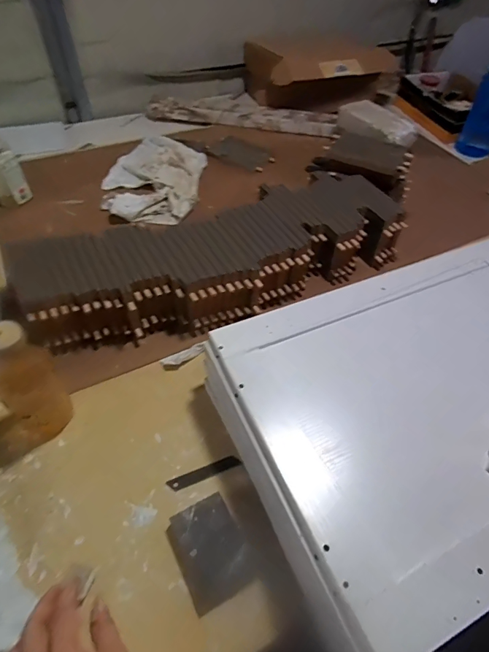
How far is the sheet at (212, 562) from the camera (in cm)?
48.5
